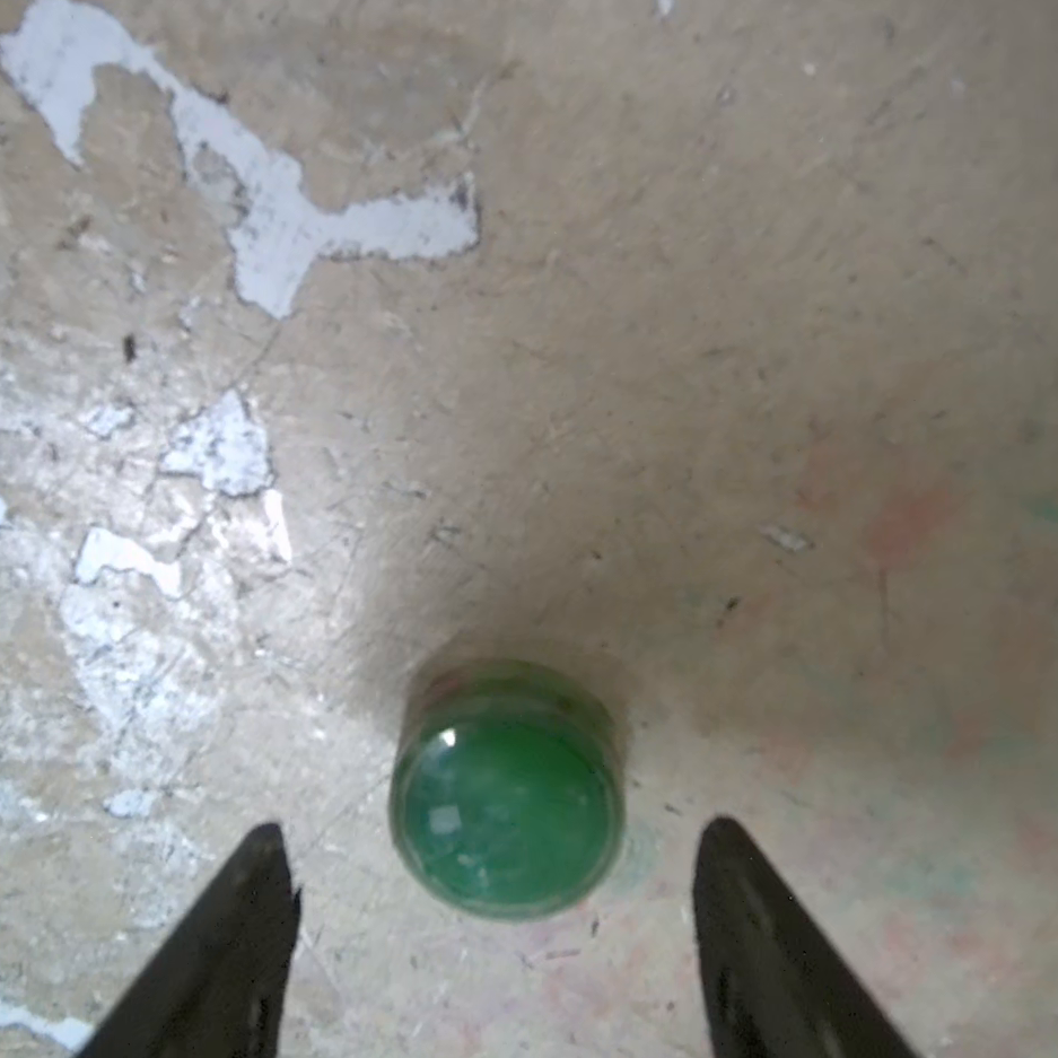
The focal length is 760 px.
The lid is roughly 32 millimeters across.
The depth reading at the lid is 102 millimeters.
